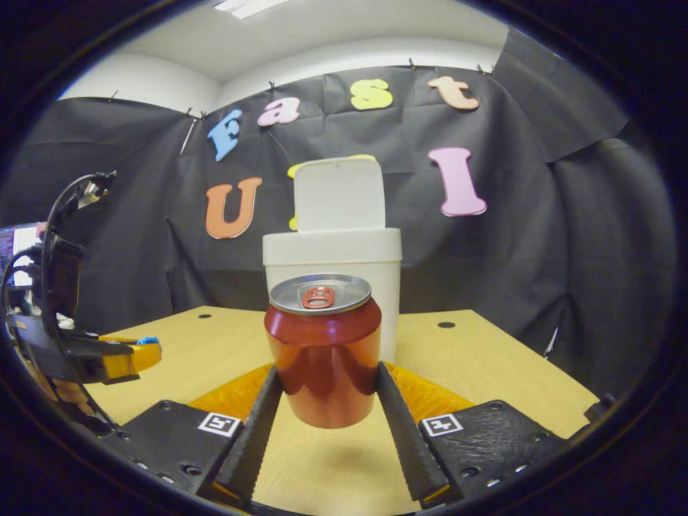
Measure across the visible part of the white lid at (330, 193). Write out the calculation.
Actual size ≈ 19.3 cm
Edge pixels: (293, 196), (384, 191)
Size in the image = sqrt((384 - 293)^2 + (196 - 191)^2) = 91 px
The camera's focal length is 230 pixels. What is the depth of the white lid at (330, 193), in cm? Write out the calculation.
Distance = focal length * actual size / size in the image = 230 * 19.3 / 91 = 48.8 cm
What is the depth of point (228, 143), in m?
0.939
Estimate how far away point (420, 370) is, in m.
0.394
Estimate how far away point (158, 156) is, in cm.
82.4
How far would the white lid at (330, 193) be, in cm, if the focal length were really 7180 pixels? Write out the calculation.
Distance = focal length * actual size / size in the image = 7180 * 19.3 / 91 = 1522.8 cm
